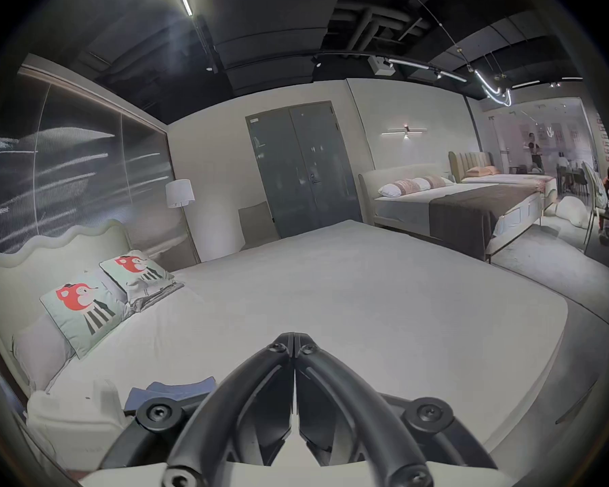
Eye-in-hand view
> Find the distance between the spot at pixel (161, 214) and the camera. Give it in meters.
2.087
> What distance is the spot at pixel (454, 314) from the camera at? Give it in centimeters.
29.5
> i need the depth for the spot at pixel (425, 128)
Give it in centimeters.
296.9
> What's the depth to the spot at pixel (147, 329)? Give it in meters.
0.508
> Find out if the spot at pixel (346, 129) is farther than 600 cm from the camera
no
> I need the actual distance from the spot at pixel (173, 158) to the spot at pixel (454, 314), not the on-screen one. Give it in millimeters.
3687
